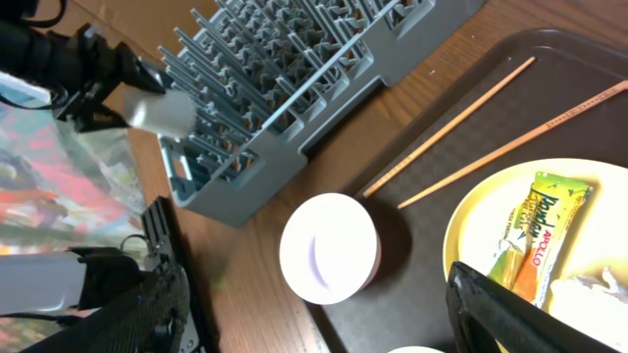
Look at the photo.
Hey, which is nearer the camera, the white crumpled scrap or the surface at column 33, row 177? If something is missing from the image, reply "NOT_FOUND".
=> The white crumpled scrap.
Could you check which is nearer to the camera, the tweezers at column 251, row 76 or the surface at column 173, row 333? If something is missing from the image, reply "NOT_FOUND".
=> NOT_FOUND
I want to know how far the surface at column 83, row 235 is from the camera. (Unit: cm)
=> 100.3 cm.
Point to any cup. If something is missing from the image, reply "NOT_FOUND".
=> column 161, row 112
What's the distance to the surface at column 562, row 54 from the camera position? (Unit: cm)
=> 32.9 cm.
Do you see a green-and-orange snack wrapper anywhere?
=> Yes.
The surface at column 129, row 212 or the white bowl at column 329, row 248: which one is farther away from the camera? If something is missing from the image, reply "NOT_FOUND".
=> The surface at column 129, row 212.
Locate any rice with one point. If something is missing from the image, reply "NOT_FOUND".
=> NOT_FOUND
